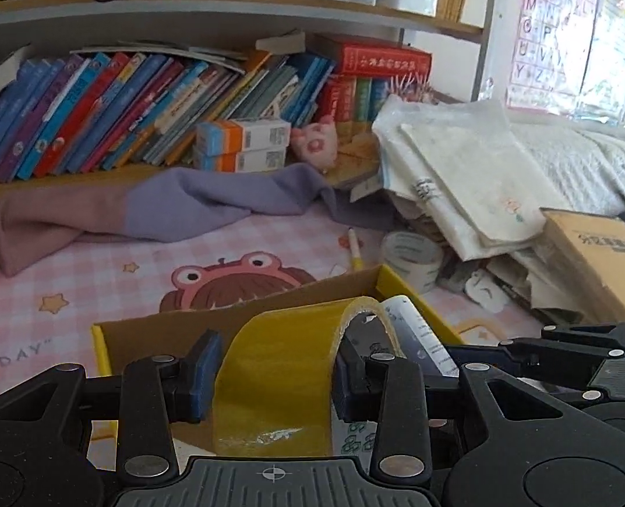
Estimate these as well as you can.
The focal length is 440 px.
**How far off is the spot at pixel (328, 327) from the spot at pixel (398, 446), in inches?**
Approximately 2 in.

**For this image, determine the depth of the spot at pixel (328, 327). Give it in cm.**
Approximately 13 cm.

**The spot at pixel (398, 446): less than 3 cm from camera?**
No.

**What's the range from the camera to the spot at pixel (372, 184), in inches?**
Approximately 26 in.

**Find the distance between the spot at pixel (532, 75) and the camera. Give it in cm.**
Approximately 122 cm.

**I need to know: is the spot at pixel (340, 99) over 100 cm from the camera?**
No.

